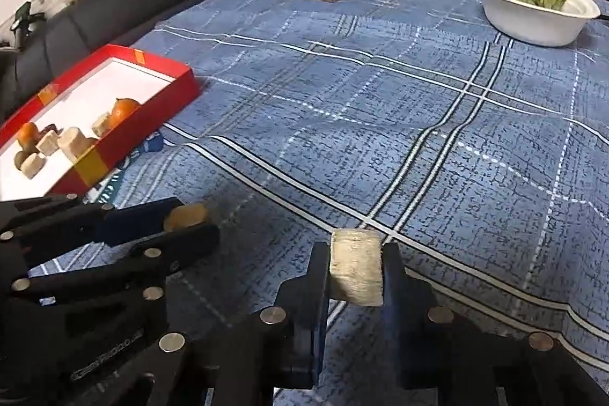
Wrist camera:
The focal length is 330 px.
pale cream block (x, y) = (356, 274)
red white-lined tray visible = Y
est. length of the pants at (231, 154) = not visible
